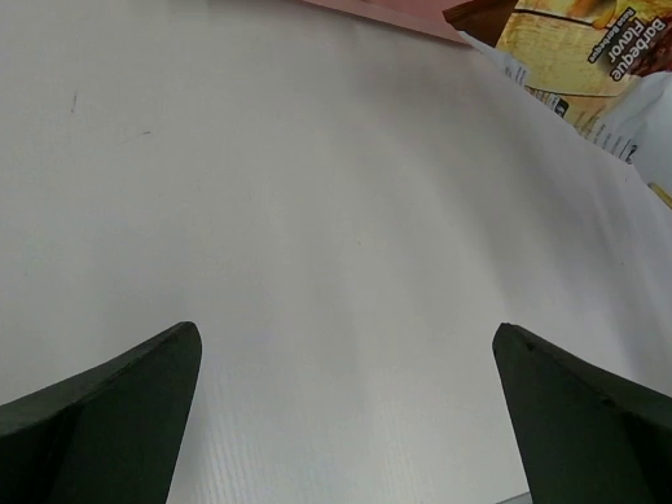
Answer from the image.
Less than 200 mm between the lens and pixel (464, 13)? no
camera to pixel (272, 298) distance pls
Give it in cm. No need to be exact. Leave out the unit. 35
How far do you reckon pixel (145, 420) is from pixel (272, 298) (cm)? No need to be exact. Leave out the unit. 24
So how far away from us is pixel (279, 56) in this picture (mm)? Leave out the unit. 425
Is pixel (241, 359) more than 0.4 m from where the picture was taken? no
